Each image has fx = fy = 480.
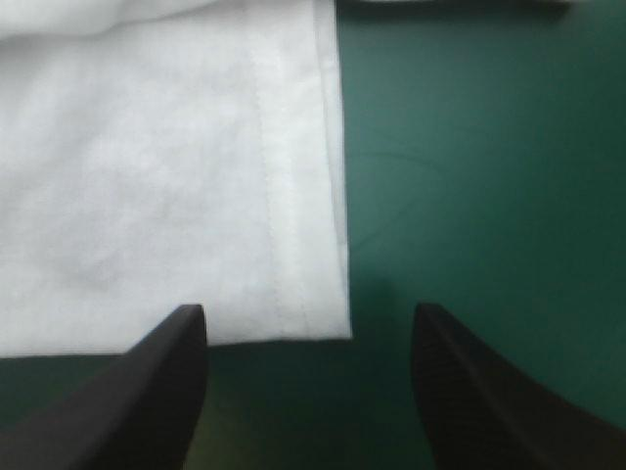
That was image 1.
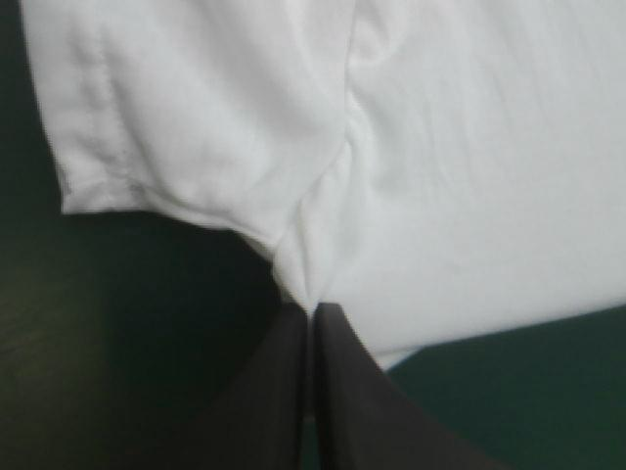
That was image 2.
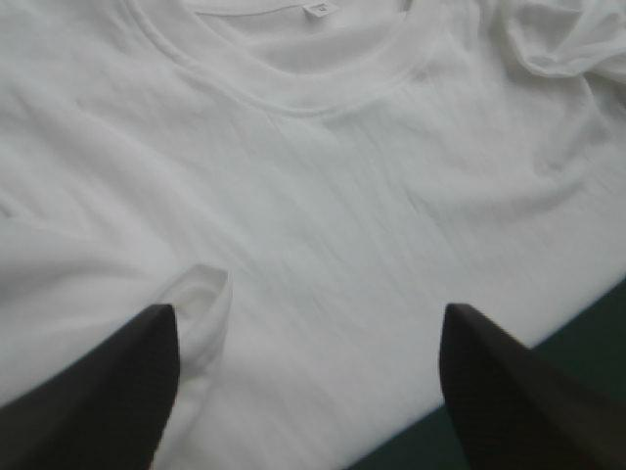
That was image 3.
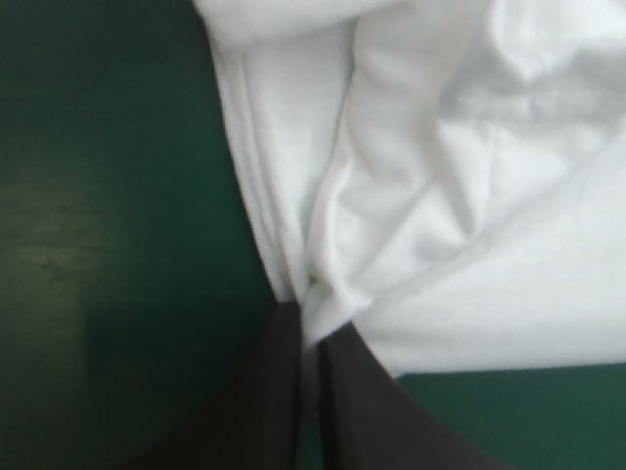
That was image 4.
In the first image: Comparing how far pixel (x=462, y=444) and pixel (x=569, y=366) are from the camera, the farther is pixel (x=569, y=366).
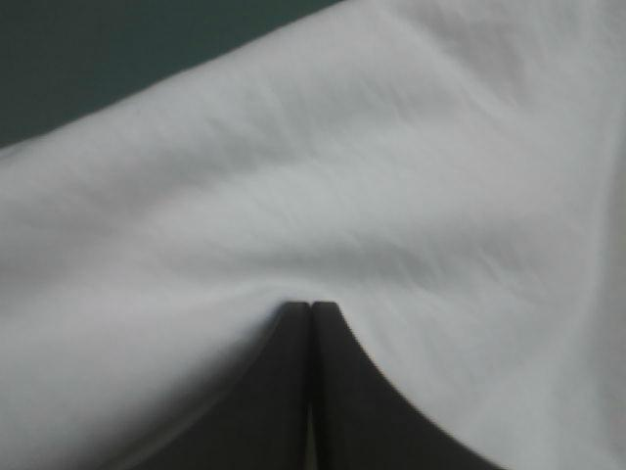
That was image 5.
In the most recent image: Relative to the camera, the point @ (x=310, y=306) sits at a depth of 11.5 centimeters.
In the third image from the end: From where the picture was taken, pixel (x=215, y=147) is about 22.9 centimeters away.
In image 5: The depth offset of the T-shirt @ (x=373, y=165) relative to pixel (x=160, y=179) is 2.9 centimeters.
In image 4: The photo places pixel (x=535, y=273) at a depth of 11.5 centimeters.
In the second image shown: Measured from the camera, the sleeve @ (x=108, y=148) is 12.4 centimeters away.
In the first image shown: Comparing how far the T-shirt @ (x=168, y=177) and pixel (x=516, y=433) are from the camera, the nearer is pixel (x=516, y=433).
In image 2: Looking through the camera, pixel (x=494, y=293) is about 14.7 centimeters away.
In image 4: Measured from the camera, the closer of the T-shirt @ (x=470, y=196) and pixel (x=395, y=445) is pixel (x=395, y=445).
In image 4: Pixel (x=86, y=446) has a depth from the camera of 11.4 centimeters.
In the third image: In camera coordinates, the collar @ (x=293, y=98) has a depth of 24.7 centimeters.
